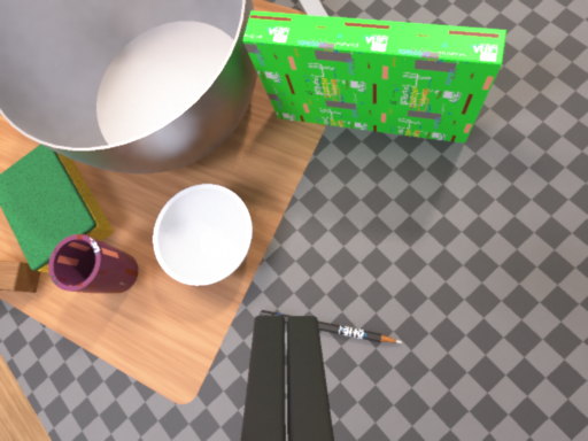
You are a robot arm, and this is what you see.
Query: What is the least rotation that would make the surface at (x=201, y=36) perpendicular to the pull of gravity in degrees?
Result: 0
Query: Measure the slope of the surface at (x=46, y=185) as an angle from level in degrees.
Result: 0
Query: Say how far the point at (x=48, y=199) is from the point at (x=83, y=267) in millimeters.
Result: 75
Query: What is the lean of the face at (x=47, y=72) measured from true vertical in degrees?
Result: 14
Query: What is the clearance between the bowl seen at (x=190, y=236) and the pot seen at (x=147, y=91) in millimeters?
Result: 22
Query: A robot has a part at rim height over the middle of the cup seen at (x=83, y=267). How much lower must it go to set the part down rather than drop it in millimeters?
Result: 62
